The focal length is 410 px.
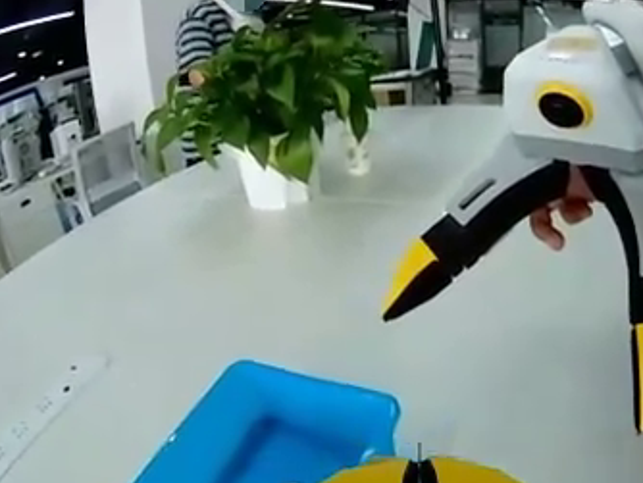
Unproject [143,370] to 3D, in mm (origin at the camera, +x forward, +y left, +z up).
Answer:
(360, 181, -119)

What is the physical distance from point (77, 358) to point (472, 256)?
0.43 metres

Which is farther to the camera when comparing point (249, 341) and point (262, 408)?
point (249, 341)

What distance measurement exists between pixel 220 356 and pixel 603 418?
32.3 centimetres

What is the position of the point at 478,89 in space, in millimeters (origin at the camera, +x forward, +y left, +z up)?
(5672, -2314, 2419)

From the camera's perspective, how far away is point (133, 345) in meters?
0.40

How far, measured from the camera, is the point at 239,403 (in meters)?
0.26

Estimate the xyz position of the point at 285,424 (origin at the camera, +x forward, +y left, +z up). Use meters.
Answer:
(0.270, 0.030, -0.128)

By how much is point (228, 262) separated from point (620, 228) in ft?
1.54

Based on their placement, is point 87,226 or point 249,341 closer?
point 249,341

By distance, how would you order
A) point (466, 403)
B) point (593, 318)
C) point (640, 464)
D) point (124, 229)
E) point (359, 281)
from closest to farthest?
point (640, 464)
point (466, 403)
point (593, 318)
point (359, 281)
point (124, 229)

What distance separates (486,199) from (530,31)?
634.4cm

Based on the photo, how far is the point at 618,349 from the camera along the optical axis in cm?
25.9

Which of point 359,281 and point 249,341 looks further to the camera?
point 359,281

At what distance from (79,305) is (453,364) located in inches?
20.03

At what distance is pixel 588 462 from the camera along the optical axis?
0.600 feet

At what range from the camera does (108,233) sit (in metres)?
0.78

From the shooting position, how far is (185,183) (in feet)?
3.33

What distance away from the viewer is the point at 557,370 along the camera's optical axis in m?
0.26

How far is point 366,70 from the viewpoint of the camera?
564 millimetres

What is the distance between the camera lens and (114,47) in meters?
2.78

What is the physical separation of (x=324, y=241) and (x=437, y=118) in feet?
3.21

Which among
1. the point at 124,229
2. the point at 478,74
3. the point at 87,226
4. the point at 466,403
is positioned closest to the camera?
the point at 466,403
